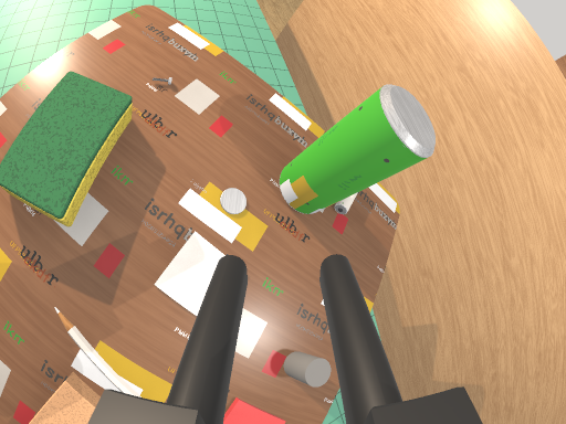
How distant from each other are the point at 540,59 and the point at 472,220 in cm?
34.7

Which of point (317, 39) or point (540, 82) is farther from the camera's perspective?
point (317, 39)

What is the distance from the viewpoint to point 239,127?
0.242 m

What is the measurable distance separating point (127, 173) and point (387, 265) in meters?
0.643

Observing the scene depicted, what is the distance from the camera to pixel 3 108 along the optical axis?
0.131 m

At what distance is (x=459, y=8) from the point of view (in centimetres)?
34.4

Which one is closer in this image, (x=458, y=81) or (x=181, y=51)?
(x=181, y=51)

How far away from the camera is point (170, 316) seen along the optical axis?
170mm

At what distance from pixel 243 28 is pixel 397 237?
1.837ft

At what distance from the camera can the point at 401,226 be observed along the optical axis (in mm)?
605

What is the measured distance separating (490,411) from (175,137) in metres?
0.856

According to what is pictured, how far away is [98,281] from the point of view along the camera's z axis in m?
0.152

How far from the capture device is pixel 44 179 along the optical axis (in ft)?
0.409

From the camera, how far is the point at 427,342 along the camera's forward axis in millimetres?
571

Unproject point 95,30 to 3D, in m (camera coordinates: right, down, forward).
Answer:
(-0.201, -0.195, 0.190)

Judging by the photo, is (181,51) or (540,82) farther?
(540,82)

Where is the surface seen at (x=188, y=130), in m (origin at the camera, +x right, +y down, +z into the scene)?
(-0.082, -0.071, 0.216)
